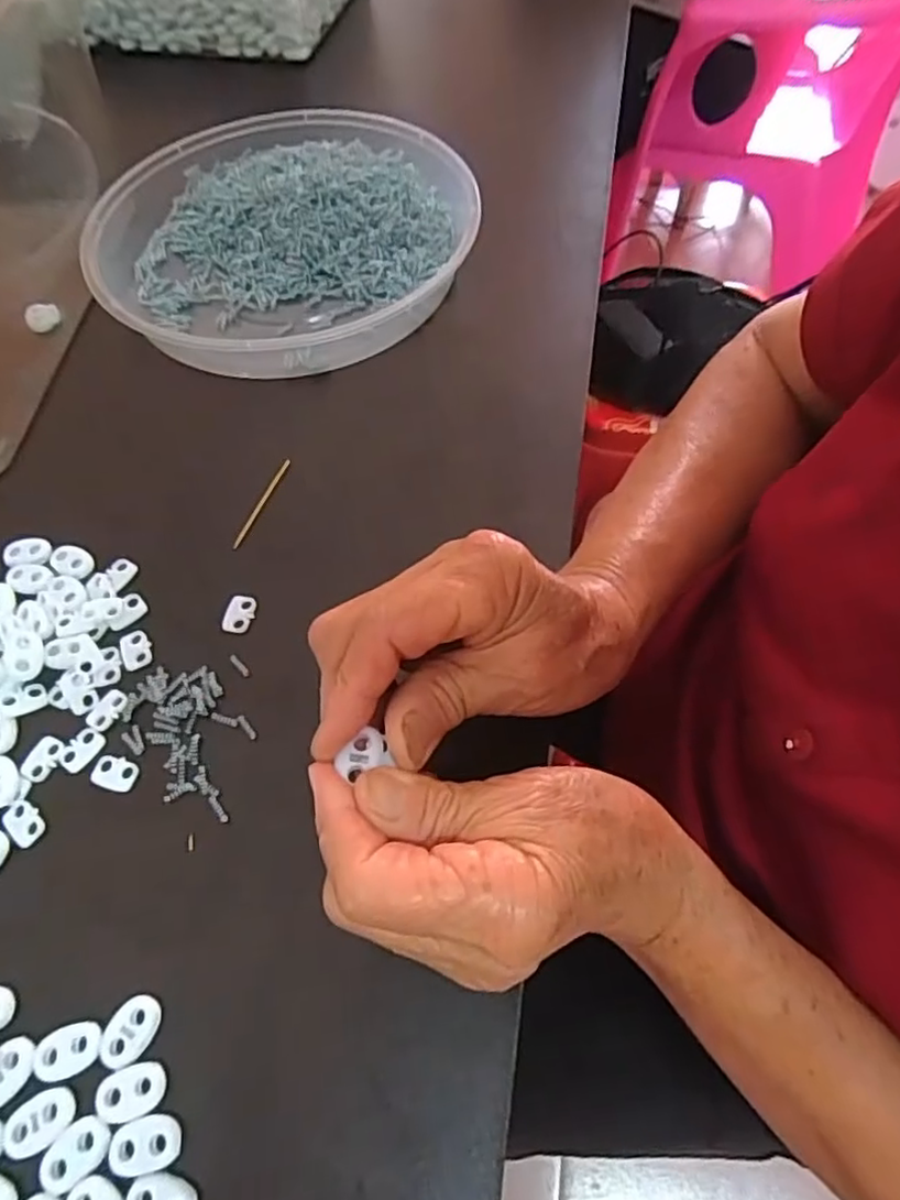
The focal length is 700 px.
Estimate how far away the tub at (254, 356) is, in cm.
43.8
